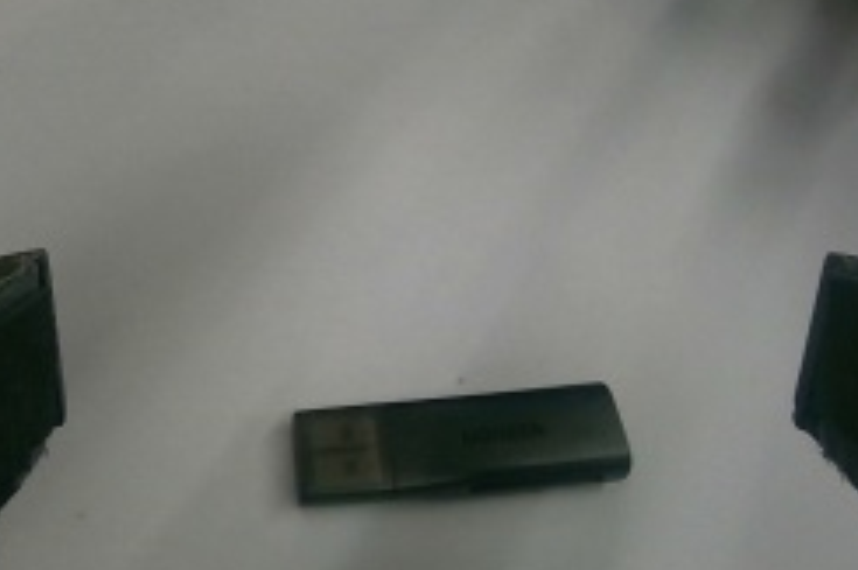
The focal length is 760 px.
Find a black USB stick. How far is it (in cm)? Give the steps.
Pixel: (464, 442)
Opposite edges: (296, 461), (621, 430)
Apparent size = sqrt((621 - 296)**2 + (461 - 430)**2) = 326 px
True size ~ 6.1 cm
Distance from the camera = focal length * true size / apparent size = 760 * 6.1 / 326 = 14.2 cm
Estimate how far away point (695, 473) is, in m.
0.15
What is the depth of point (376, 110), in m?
0.20
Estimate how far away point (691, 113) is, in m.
0.22
